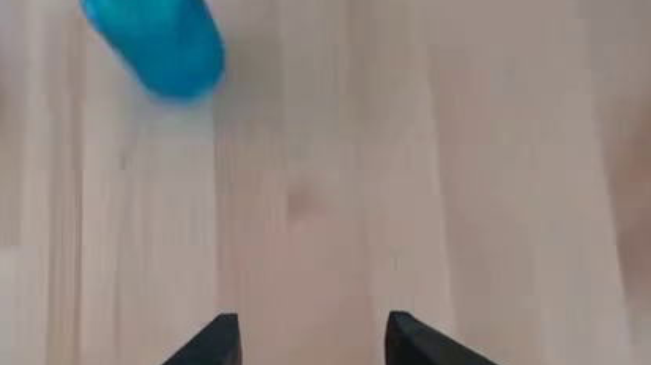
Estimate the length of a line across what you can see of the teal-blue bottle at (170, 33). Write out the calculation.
Actual size ~ 7.0 cm
Edge pixels: (103, 33), (218, 33)
Size in pixels = 218 - 103 = 115 px
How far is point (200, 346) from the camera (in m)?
0.085
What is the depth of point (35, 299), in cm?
35.0
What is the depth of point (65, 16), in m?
0.381
